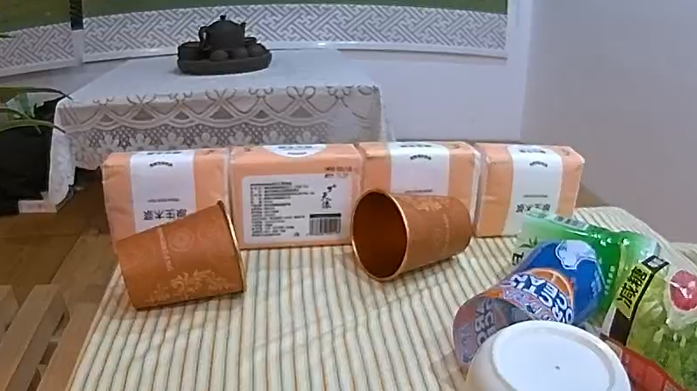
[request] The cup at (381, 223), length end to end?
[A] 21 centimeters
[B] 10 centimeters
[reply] B
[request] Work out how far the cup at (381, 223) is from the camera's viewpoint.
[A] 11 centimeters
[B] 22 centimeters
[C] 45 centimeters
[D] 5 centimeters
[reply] C
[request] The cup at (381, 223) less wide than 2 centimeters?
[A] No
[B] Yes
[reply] A
